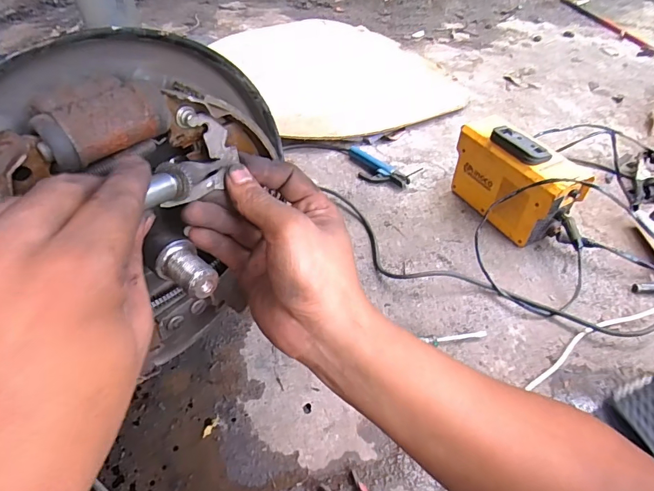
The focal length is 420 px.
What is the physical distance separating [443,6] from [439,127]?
42.91 inches

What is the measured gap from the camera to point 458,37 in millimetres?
1760

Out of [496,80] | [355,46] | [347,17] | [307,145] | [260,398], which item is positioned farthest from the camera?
[347,17]

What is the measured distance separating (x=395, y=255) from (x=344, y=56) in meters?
0.987

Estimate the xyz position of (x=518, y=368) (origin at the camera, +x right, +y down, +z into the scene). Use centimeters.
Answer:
(33.7, 21.6, 74.6)

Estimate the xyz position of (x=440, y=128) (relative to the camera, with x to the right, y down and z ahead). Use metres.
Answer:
(0.339, -0.349, 1.271)

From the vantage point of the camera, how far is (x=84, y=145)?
0.195m

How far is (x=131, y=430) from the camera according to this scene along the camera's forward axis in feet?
2.183

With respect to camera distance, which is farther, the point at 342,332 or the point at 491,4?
the point at 491,4

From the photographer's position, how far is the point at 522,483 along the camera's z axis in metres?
0.245

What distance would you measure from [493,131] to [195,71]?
0.810 meters

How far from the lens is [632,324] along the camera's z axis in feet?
2.657

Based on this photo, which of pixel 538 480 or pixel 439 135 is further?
pixel 439 135

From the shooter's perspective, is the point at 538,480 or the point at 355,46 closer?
the point at 538,480

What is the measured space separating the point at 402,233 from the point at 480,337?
30.0 centimetres

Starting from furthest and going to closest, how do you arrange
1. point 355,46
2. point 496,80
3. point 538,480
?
point 355,46
point 496,80
point 538,480

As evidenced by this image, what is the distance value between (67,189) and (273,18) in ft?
6.852

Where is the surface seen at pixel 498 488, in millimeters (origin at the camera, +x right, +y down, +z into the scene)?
(102, 144, 252)

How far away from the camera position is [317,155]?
1190 mm

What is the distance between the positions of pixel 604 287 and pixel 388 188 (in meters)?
0.514

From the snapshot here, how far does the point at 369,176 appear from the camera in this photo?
1100 millimetres

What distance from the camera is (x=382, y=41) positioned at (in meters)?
1.702

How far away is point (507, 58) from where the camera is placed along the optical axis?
1.603m
